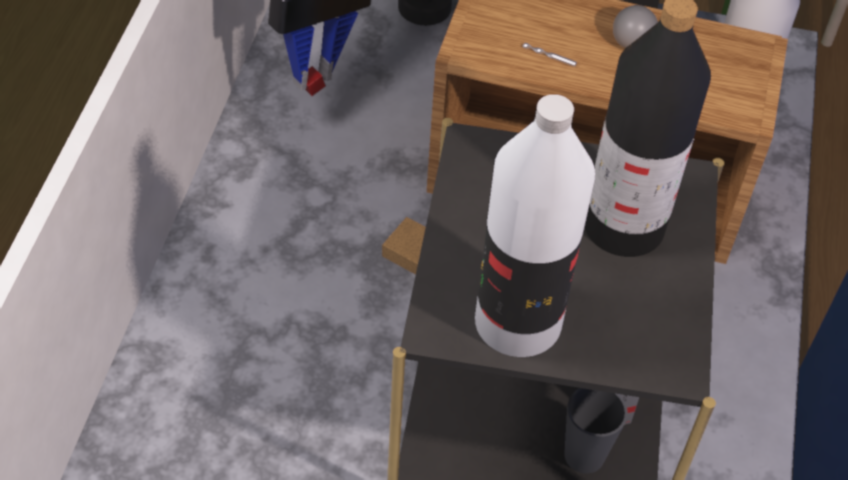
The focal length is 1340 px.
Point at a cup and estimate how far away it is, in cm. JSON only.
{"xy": [595, 420], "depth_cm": 158.8}
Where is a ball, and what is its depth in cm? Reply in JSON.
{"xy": [632, 24], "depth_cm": 164.9}
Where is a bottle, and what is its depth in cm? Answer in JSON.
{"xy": [533, 232], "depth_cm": 117.3}
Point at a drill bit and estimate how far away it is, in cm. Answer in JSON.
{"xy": [551, 55], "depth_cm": 167.4}
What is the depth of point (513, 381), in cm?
166.7
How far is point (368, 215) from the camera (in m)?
1.835
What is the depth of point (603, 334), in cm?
135.0
